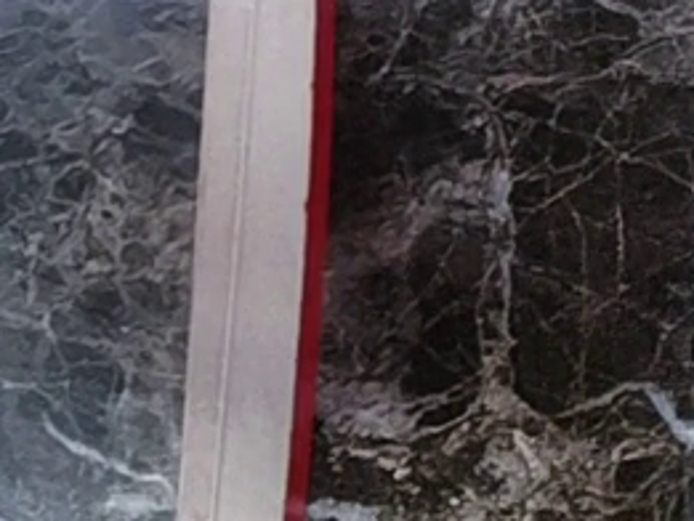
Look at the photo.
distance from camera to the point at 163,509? 15 cm
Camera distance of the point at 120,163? 15 cm
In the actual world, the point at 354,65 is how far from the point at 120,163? 4 cm
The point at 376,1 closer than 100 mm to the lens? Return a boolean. false
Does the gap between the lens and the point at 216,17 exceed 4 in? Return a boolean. true
